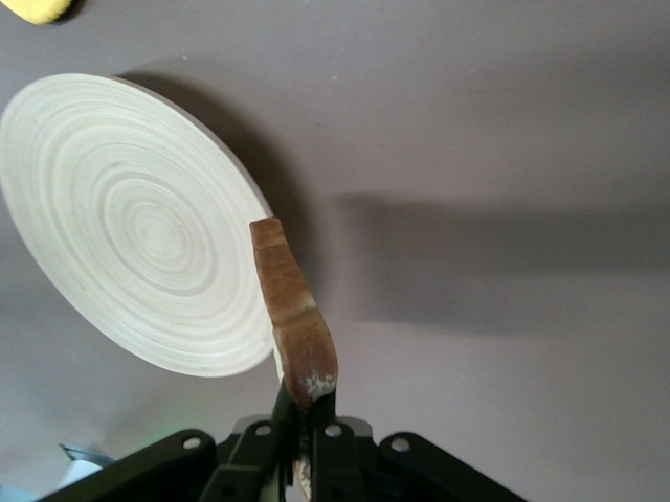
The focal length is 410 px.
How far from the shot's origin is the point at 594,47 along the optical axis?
218 millimetres

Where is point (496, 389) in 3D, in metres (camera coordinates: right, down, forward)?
(0.141, 0.121, 0.357)

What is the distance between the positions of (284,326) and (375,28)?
0.201 meters

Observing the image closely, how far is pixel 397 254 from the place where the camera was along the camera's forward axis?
32.2cm

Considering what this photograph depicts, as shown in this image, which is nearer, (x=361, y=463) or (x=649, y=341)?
(x=361, y=463)

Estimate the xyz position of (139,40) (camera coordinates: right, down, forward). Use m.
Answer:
(-0.150, -0.161, 0.304)

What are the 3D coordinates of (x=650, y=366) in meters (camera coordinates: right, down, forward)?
(0.233, 0.085, 0.299)

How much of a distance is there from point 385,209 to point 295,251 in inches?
3.62

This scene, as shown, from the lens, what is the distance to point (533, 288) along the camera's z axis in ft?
0.979

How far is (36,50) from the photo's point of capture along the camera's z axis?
1.116 ft

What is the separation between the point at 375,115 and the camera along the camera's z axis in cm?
27.4

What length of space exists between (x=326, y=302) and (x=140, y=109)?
0.214 m

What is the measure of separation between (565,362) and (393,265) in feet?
0.517

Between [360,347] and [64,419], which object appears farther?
[64,419]

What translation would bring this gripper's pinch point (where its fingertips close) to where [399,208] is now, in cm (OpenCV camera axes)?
(5.7, -9.3, 13.8)

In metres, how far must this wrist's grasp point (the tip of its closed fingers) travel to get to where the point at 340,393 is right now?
0.278

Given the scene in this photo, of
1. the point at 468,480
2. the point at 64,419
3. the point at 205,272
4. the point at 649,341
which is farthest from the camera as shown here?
the point at 64,419

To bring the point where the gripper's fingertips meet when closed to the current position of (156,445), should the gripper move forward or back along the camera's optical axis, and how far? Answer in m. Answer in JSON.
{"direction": "back", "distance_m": 0.055}

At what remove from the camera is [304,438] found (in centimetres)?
13.5

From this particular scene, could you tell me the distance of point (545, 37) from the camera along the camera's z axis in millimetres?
223

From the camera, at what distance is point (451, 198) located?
0.285 meters

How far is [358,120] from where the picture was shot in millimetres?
280

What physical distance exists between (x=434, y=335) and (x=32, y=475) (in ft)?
3.479

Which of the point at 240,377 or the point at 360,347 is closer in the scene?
the point at 360,347

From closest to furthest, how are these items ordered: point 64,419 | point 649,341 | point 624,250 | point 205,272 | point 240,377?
point 624,250 → point 649,341 → point 205,272 → point 240,377 → point 64,419

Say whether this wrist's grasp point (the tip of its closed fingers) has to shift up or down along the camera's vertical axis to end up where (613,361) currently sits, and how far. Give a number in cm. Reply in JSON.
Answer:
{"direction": "down", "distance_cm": 2.3}

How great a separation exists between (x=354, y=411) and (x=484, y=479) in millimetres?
359
